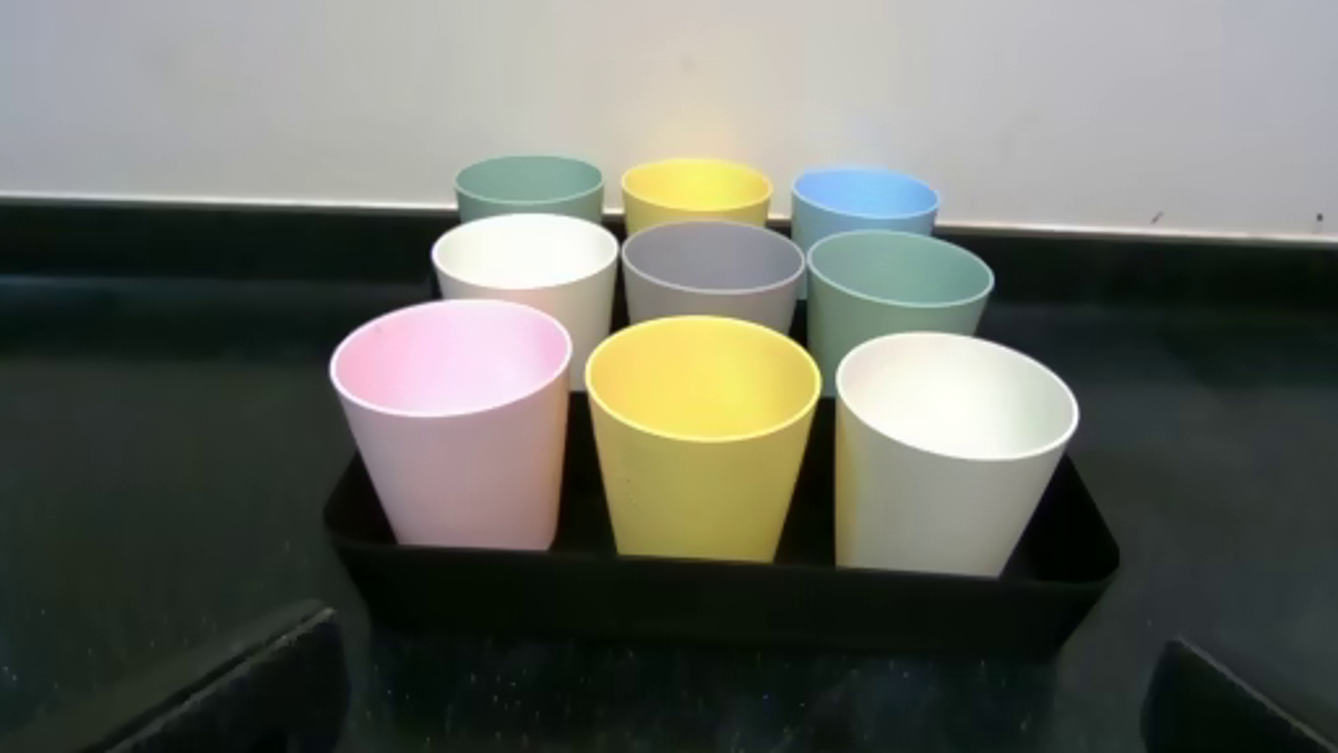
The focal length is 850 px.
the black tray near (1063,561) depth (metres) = 0.305
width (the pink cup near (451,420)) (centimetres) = 6.7
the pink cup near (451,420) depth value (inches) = 9.7
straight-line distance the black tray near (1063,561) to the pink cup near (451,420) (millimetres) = 219
